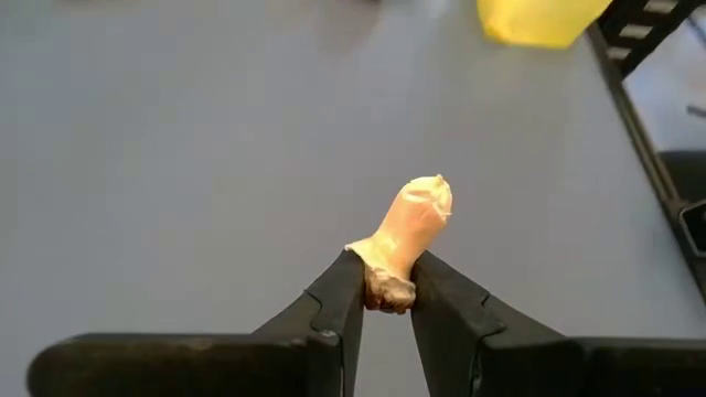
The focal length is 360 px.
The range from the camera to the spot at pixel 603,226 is 32.2 centimetres.
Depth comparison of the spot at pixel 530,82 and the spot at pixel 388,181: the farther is the spot at pixel 530,82.
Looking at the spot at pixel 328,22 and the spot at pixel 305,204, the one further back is the spot at pixel 328,22.
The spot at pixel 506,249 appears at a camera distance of 30.0 centimetres.
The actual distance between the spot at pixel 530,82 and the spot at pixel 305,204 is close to 29.7 centimetres.
